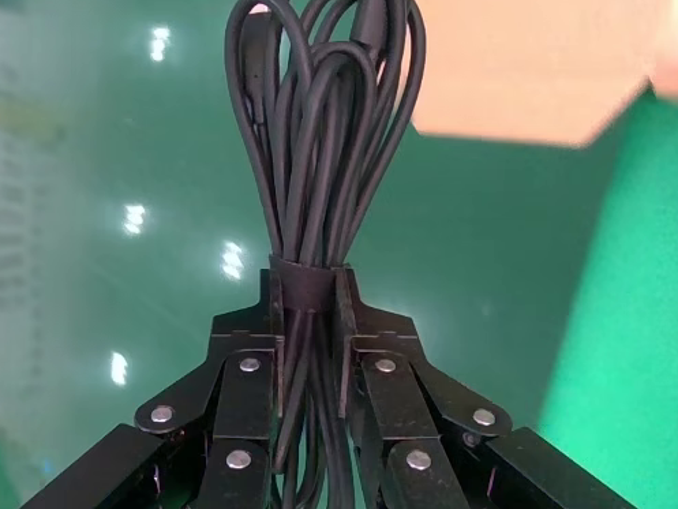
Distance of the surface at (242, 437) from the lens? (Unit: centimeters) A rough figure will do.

The camera is 10 cm from the surface at (242, 437).

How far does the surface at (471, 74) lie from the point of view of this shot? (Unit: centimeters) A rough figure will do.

The depth is 50 cm.

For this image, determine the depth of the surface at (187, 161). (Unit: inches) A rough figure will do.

31 in.

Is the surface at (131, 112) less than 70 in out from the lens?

Yep

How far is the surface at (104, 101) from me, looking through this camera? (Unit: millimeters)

The camera is 964 mm from the surface at (104, 101).

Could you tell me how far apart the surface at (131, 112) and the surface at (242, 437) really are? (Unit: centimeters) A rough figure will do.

They're about 90 cm apart.

